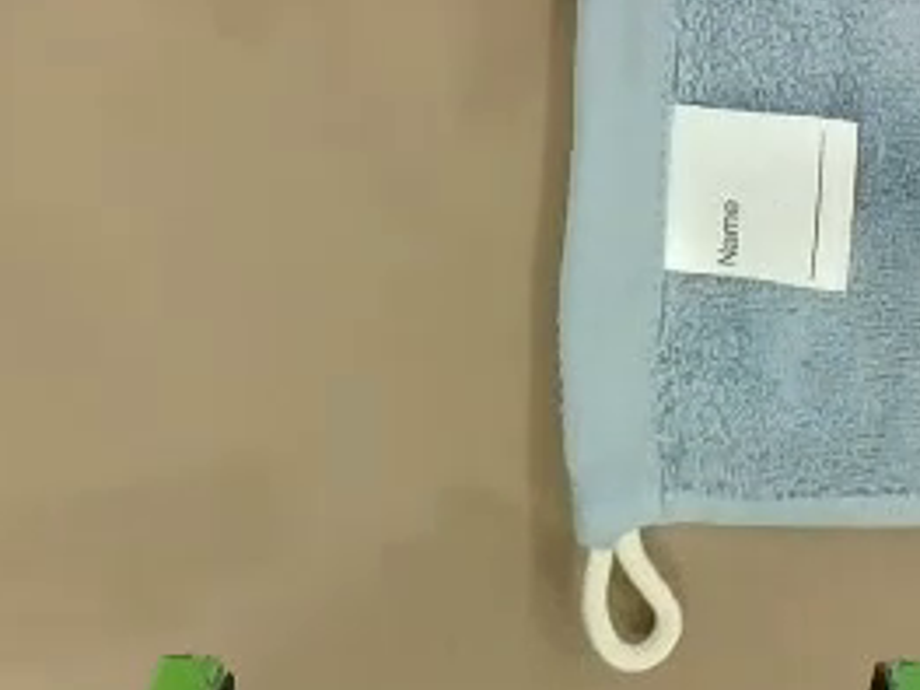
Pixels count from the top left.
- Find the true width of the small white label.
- approx. 0.036m
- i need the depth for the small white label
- approx. 0.231m
